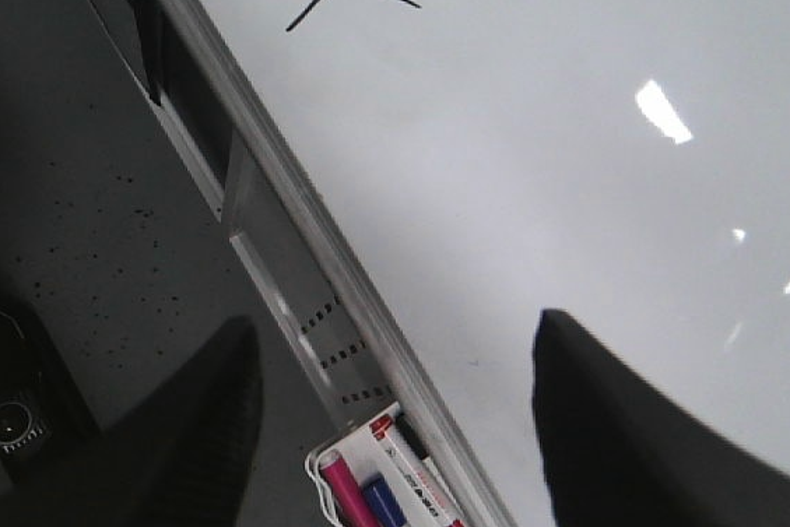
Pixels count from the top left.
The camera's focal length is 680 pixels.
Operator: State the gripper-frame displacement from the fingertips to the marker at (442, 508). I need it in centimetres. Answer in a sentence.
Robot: 2.6 cm right, 27.8 cm down and 23.7 cm forward to get there.
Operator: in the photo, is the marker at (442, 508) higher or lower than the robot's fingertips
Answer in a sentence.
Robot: The marker at (442, 508) is lower in the photo.
